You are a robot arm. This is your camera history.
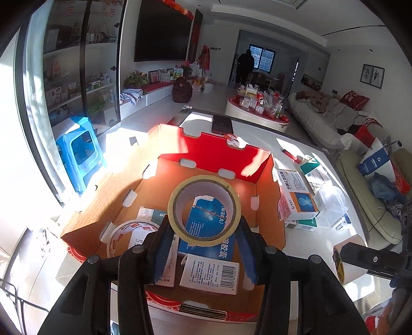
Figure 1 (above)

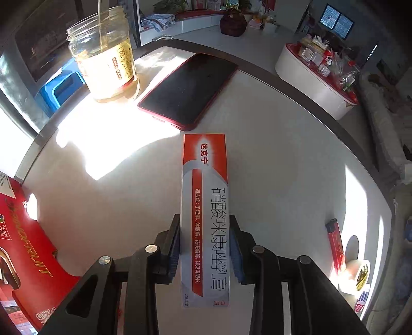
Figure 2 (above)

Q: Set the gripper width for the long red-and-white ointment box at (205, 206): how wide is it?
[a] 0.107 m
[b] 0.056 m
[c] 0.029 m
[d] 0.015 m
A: [c] 0.029 m
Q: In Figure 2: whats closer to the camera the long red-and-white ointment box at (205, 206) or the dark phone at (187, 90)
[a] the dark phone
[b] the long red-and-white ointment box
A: [b] the long red-and-white ointment box
